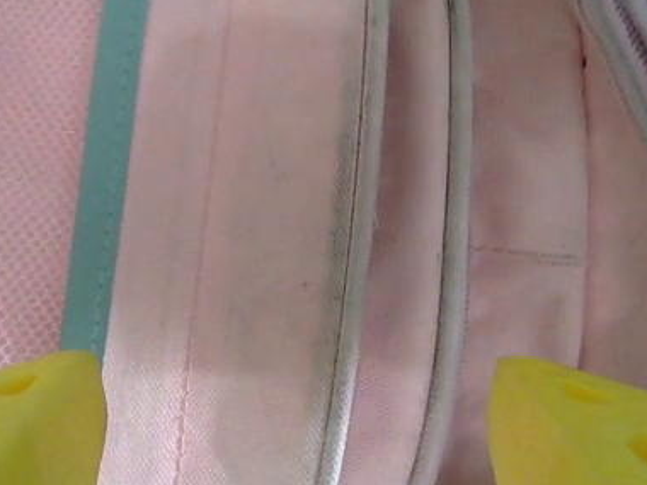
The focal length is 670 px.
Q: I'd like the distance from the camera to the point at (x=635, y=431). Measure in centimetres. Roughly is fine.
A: 7cm.
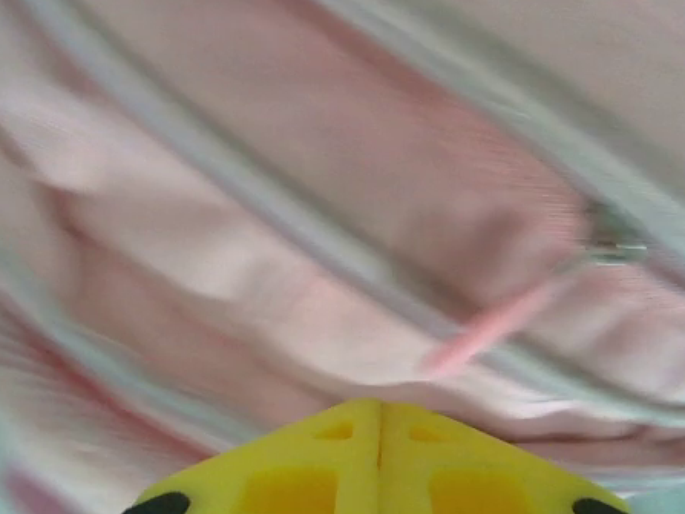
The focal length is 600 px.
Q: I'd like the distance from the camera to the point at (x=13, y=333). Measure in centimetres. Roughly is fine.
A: 19cm.
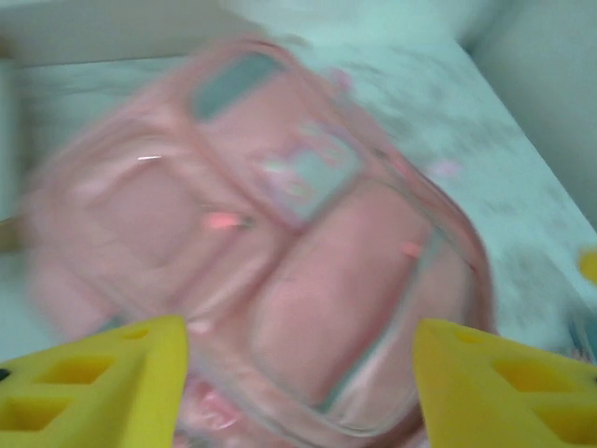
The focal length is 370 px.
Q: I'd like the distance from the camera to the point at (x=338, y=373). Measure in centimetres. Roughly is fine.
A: 29cm.
